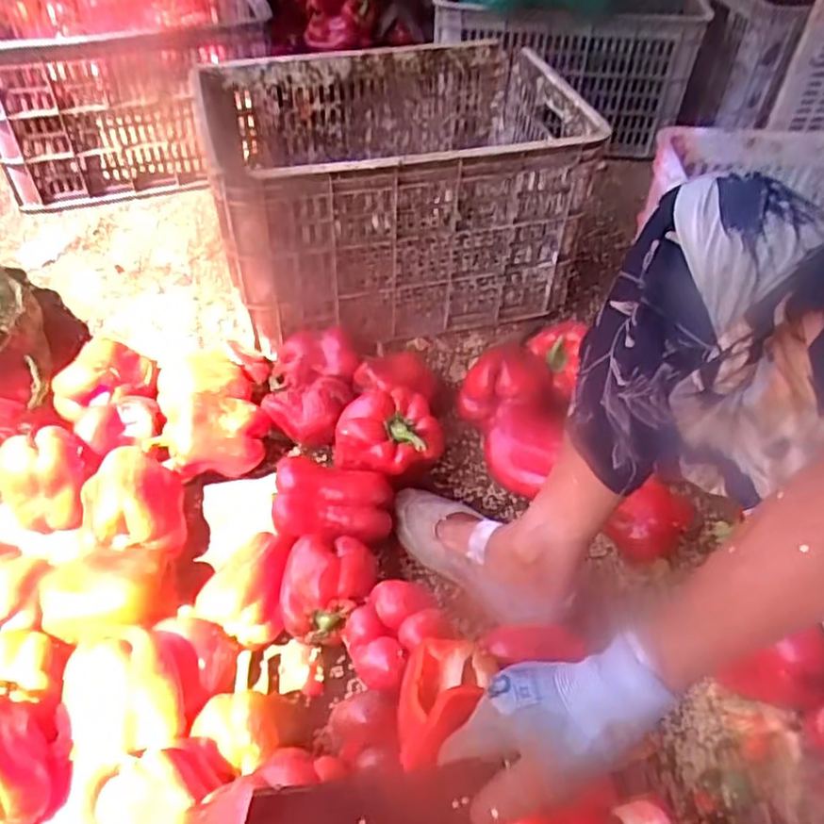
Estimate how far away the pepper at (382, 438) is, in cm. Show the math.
Opposite edges: (334, 436), (444, 436)
Actual size ≈ 12.6 cm
Size in the image = 444 - 334 = 110 px
Focal length ≈ 690 px
Depth = focal length · actual size / size in the image = 690 · 12.6 / 110 = 79.0 cm
